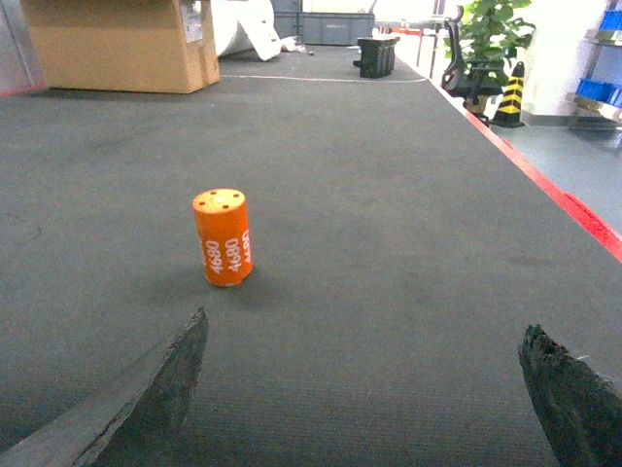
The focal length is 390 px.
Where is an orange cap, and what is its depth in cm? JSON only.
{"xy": [222, 238], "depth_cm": 33.8}
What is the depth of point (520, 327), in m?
0.329
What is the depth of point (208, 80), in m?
1.286
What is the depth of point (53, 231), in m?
0.450
